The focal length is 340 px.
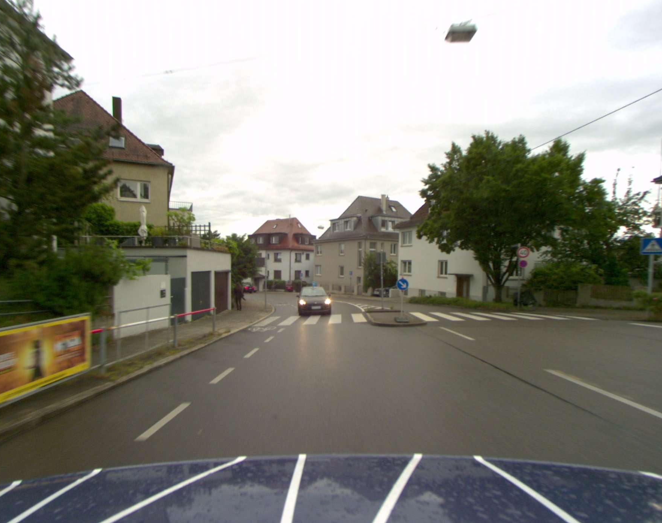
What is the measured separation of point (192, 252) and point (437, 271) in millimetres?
24144

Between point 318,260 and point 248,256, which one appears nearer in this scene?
point 248,256

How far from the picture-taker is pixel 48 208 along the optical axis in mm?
6402

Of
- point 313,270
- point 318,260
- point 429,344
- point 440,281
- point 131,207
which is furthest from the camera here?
point 313,270

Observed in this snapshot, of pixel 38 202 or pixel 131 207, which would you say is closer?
pixel 38 202

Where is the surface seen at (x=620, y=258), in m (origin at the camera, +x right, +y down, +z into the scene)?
(18.60, -0.10, 23.96)

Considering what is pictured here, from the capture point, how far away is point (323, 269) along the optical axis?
5112 cm

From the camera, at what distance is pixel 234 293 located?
20.5 meters

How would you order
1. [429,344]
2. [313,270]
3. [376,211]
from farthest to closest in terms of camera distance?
1. [313,270]
2. [376,211]
3. [429,344]

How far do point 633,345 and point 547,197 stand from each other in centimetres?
1215

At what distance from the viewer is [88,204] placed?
6.63m

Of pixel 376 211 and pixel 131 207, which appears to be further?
pixel 376 211

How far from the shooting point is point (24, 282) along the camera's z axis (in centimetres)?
624

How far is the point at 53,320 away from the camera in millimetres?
6492

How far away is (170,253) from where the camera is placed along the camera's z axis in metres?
12.9

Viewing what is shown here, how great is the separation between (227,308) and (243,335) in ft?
26.1

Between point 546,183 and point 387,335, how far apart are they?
13.1m

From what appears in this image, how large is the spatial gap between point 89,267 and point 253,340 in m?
4.90

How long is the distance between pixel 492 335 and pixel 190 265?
10.9 metres

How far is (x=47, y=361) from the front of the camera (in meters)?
4.25

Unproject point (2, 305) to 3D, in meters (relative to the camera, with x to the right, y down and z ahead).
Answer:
(-6.21, 0.81, 5.90)

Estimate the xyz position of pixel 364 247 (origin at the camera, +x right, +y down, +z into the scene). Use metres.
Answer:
(3.97, -1.65, 43.30)

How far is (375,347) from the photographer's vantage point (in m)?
8.51
